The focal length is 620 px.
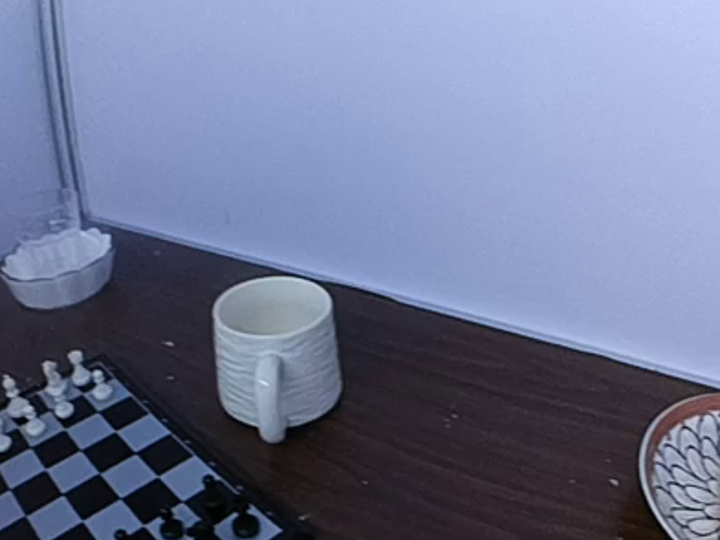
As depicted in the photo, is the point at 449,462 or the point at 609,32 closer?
the point at 449,462

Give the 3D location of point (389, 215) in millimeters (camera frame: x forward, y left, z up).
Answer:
(645, -30, 57)

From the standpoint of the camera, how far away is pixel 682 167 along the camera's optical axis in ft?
1.57

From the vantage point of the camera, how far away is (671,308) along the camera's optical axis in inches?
20.79

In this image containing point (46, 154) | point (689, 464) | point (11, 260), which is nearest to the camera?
point (689, 464)

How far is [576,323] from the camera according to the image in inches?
23.02

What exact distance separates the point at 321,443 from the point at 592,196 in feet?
1.05

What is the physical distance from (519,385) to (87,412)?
36.2 cm

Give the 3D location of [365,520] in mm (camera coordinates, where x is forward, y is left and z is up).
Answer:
(386, -2, -165)

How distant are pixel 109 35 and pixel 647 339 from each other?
74.6 centimetres

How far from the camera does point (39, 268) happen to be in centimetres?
66.4

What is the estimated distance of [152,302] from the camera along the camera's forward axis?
0.64m

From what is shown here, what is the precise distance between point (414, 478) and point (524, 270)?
0.26 metres

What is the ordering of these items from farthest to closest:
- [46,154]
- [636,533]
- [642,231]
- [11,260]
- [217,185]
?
[46,154], [217,185], [11,260], [642,231], [636,533]

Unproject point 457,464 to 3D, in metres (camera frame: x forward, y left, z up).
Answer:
(0.434, -0.070, -0.141)

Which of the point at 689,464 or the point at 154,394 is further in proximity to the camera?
the point at 154,394

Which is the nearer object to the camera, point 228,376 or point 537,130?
point 228,376

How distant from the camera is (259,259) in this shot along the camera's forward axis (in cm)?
74.7

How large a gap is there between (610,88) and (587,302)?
8.13 inches

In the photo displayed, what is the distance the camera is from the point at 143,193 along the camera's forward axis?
0.82 m

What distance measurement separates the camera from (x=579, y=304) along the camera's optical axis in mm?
575

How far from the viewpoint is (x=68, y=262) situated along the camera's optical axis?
66.8 centimetres

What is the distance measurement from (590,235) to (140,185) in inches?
23.30
